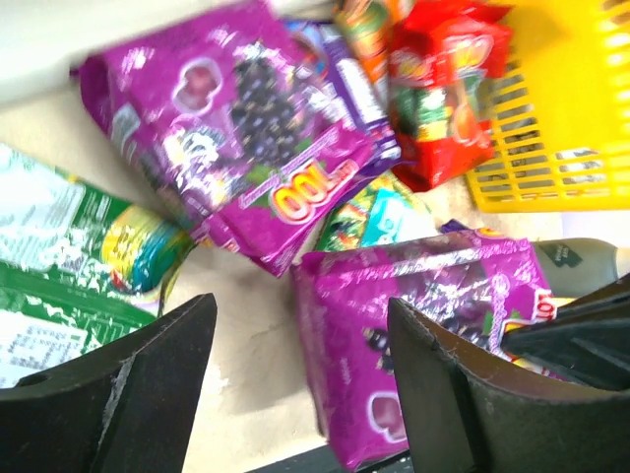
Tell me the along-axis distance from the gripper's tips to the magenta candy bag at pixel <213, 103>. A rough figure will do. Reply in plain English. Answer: The along-axis distance from the fingertips to the magenta candy bag at pixel <213, 103> works out to 129mm.
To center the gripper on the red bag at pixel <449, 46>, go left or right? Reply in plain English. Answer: To center on the red bag at pixel <449, 46>, the arm must translate right.
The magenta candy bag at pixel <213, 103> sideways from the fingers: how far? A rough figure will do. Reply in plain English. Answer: I need to move sideways to line up with the magenta candy bag at pixel <213, 103>, and the move is 55mm left.
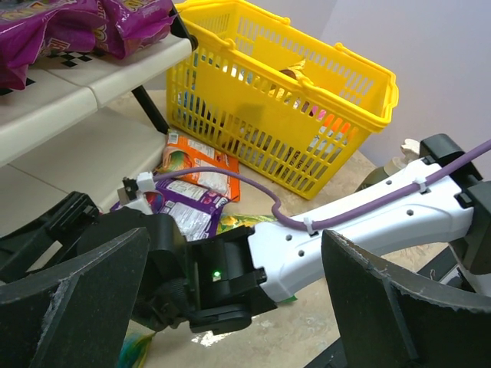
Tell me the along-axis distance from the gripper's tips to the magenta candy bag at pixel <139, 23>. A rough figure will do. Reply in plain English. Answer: The along-axis distance from the fingertips to the magenta candy bag at pixel <139, 23> works out to 300mm.
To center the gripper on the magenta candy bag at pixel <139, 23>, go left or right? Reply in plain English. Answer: To center on the magenta candy bag at pixel <139, 23>, the arm must translate left.
